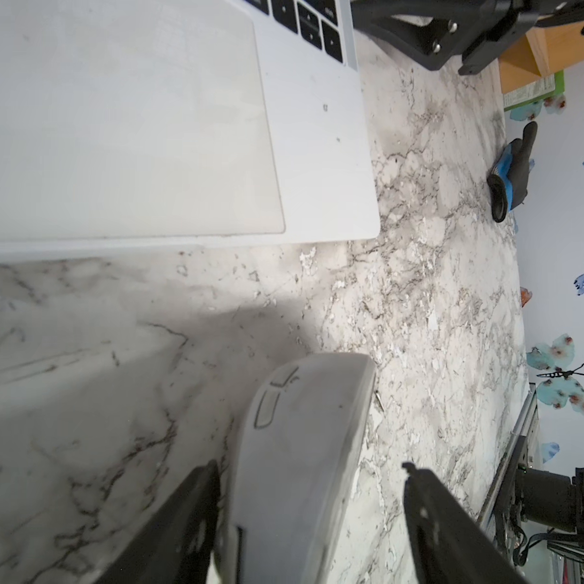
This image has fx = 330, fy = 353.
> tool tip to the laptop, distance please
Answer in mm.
113 millimetres
